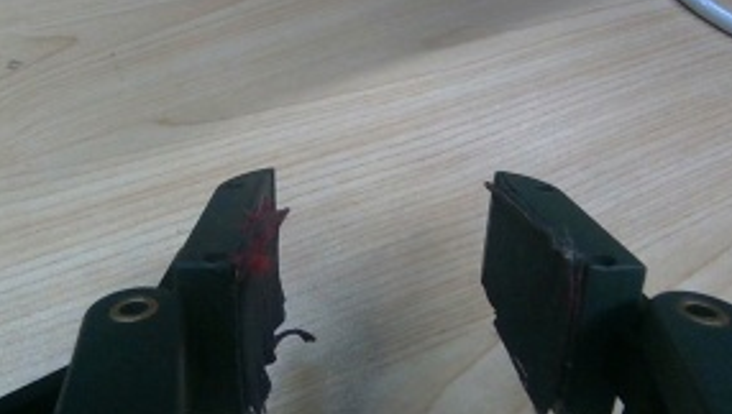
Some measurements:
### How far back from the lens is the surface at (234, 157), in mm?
157 millimetres

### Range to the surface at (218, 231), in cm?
8.1 centimetres

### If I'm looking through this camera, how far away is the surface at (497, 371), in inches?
5.0 inches

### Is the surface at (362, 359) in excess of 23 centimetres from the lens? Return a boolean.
false

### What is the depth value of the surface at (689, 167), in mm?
164 millimetres

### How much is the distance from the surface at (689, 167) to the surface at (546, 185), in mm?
90 millimetres

